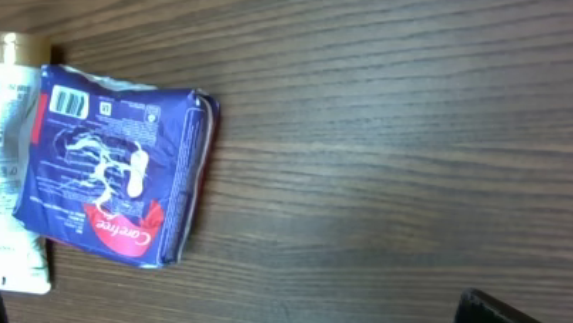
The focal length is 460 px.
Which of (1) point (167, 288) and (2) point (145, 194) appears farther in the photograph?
(1) point (167, 288)

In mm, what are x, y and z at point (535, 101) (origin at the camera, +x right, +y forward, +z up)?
(160, 319, 39)

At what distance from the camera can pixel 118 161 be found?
0.30m

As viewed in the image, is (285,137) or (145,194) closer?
(145,194)

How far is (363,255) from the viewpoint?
0.34m

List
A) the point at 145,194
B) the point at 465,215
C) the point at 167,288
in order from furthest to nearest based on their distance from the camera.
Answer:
the point at 167,288 → the point at 465,215 → the point at 145,194

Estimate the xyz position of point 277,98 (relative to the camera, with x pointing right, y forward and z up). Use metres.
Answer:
(-0.007, 0.346, 0.047)

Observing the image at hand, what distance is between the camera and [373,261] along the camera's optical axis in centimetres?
33.5

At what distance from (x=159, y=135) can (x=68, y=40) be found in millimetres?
154

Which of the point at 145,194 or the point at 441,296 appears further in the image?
the point at 441,296

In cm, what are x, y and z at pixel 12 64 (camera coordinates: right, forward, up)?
(-20.9, 32.6, 7.4)

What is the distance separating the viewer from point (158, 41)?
0.36m

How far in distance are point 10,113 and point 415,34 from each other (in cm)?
30.4

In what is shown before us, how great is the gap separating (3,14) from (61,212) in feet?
0.68

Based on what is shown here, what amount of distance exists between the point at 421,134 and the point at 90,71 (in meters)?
0.27

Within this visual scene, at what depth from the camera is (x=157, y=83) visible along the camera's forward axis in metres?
0.36

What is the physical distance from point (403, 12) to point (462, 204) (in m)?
0.14

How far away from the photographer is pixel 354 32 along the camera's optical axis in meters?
0.34

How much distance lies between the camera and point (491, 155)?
1.060ft

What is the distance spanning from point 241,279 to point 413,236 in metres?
0.13

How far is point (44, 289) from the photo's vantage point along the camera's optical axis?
0.36m

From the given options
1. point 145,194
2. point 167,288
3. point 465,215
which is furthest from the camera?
point 167,288

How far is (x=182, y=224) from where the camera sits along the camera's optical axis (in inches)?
12.59
